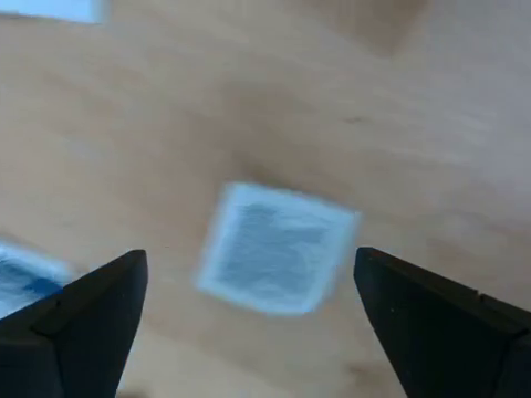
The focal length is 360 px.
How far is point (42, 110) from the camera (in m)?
0.14
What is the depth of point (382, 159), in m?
0.14
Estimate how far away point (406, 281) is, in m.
0.08
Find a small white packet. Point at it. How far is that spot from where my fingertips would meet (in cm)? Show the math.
Where the fingertips would meet: at (250, 261), depth ≈ 10.9 cm
Small white packet: at (283, 232), depth ≈ 14.6 cm
Forward = object depth − fingertip depth = 14.6 − 10.9 = 3.7 cm
Right of the fingertips ≈ 1.7 cm
Down from the fingertips ≈ -0.5 cm
Straight-line distance = √(forward² + right² + down²) = √(3.7² + 1.7² + (-0.5)²) = 4.1 cm
